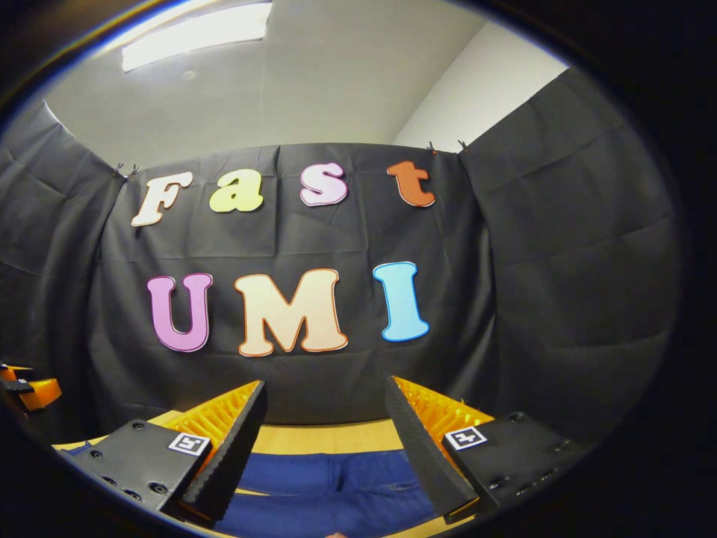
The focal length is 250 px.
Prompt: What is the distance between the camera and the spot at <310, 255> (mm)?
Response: 813 mm, roughly.

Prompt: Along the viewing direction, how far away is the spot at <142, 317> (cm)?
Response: Depth: 59.0 cm.

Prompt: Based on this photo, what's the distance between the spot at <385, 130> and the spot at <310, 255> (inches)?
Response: approx 124.5 in

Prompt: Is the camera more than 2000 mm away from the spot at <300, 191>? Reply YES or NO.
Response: NO.

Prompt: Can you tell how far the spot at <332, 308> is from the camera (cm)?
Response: I'd say 75.4 cm.

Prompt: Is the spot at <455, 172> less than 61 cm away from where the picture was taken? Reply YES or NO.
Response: NO.

